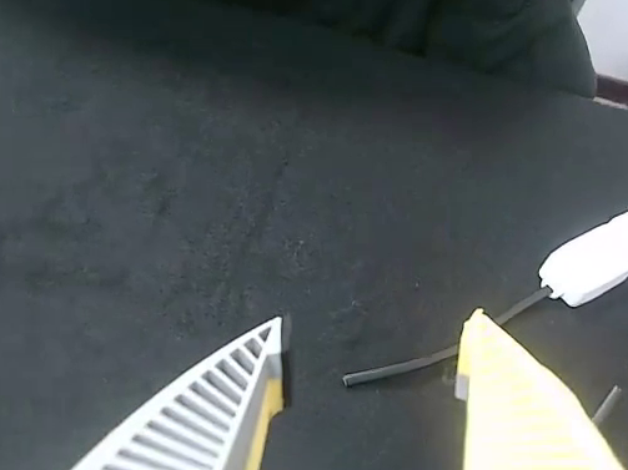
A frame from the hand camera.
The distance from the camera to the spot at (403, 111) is 39.3 cm.
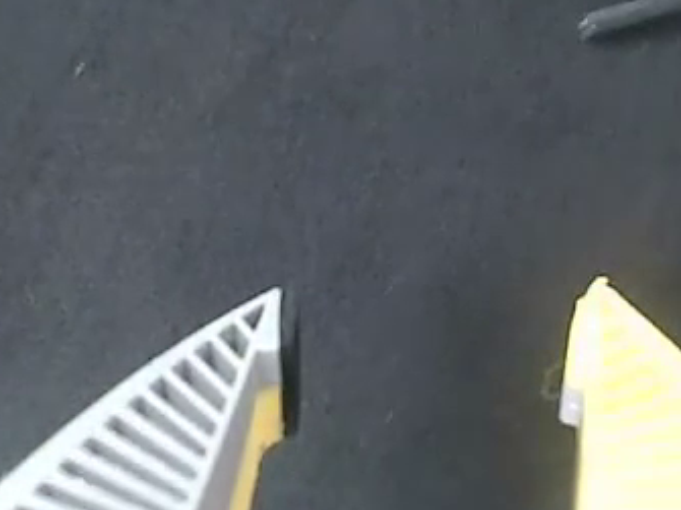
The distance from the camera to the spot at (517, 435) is 17.1 cm.
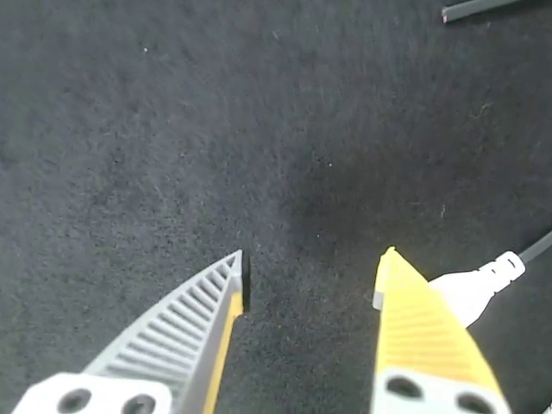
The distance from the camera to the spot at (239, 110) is 14.2 cm.
